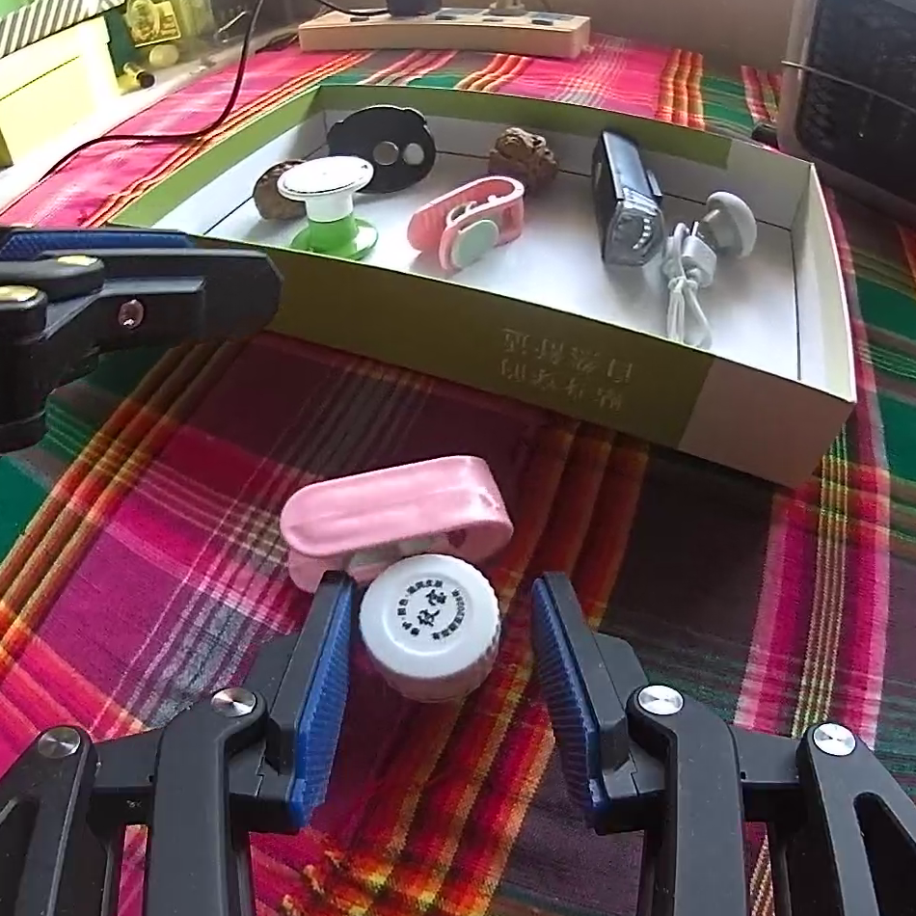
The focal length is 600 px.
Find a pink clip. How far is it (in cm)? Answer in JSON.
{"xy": [390, 517], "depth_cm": 12.0}
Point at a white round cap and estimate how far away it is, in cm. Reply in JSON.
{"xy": [430, 627], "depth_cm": 10.9}
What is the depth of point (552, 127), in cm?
23.6
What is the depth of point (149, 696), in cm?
11.9
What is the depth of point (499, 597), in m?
0.132
